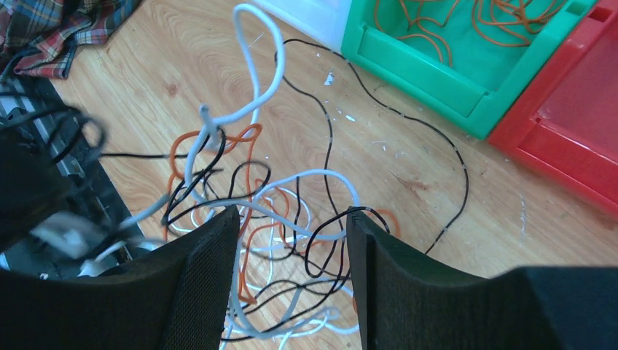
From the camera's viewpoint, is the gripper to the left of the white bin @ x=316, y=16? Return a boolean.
True
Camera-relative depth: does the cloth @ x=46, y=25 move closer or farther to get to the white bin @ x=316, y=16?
Closer.
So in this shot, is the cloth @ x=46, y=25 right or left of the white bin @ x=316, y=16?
Left.
